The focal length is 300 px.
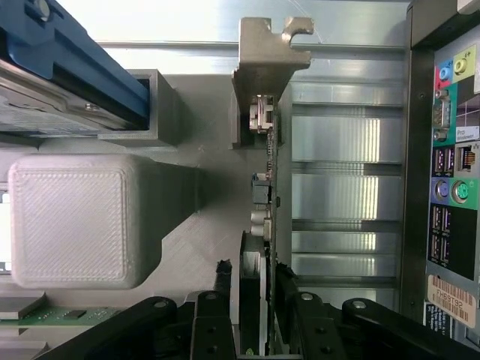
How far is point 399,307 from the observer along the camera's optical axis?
192 millimetres

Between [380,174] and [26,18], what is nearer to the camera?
[26,18]

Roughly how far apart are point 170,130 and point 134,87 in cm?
4.1

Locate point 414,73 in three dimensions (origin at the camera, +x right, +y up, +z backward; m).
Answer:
(0.110, 0.069, -0.184)

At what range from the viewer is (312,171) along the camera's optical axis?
0.205 metres

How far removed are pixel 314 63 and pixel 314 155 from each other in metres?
0.064

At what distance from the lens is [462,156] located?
0.159 meters

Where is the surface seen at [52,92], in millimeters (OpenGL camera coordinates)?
(-60, 29, -94)

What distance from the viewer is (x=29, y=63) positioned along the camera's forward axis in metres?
0.074

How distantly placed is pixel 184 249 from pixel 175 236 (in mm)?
11

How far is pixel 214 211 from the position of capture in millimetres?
200

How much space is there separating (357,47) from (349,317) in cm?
17.9

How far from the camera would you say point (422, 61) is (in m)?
0.183

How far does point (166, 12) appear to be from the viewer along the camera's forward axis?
7.95 inches

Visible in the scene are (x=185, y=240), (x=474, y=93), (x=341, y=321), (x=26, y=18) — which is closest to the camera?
(x=26, y=18)

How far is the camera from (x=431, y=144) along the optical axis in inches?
7.25

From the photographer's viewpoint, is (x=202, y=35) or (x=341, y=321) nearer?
(x=341, y=321)
